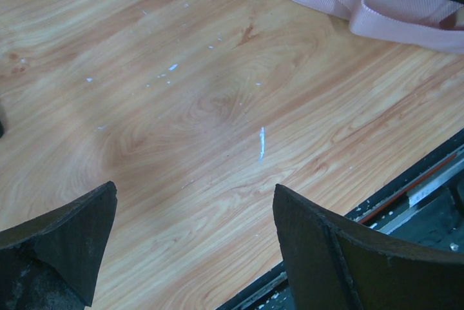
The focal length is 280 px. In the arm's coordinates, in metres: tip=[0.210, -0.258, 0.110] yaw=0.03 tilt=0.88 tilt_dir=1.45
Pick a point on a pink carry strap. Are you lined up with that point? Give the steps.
Pink carry strap: pixel (372, 19)
Where the gripper would land, going straight down: (173, 174)
Offset right in the image ≈ 0.154 m
Offset up in the image ≈ 0.128 m
Image right, in the arm's axes = (cos(yaw), sin(yaw)) = (cos(0.03), sin(0.03)) = (1.000, 0.030)
Image up, in the arm's axes = (-sin(yaw), cos(yaw)) = (-0.030, 1.000)
Move = offset right × image right + offset up × image up = 0.154 × (1.000, 0.030) + 0.128 × (-0.030, 1.000) = (0.150, 0.133) m
Target = tip + move = (0.210, -0.258) + (0.150, 0.133) = (0.360, -0.125) m
Distance to move = √(0.150² + 0.133²) = 0.200 m
Lined up (within 0.02 m)? 0.200 ≥ 0.02, so no
